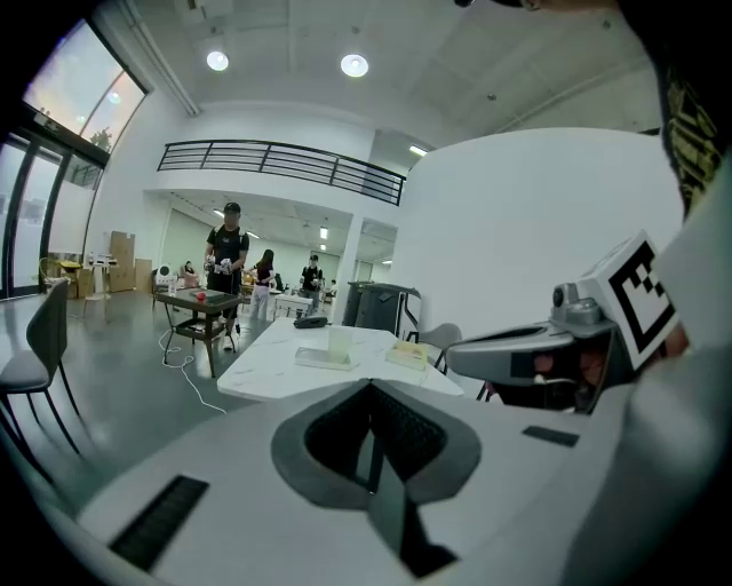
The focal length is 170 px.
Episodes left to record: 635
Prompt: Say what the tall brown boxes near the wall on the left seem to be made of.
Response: They seem to be made of cardboard.

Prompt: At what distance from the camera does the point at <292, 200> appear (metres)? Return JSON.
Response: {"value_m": 2.98}

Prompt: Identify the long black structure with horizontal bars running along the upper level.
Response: It is a balcony railing.

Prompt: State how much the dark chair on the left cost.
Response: Can't tell from the photo.

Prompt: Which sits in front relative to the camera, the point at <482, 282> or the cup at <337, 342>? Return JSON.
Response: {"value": "cup at <337, 342>"}

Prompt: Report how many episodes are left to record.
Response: There are 635 episodes left to record.

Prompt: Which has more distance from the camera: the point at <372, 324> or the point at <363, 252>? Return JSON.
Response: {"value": "point at <363, 252>"}

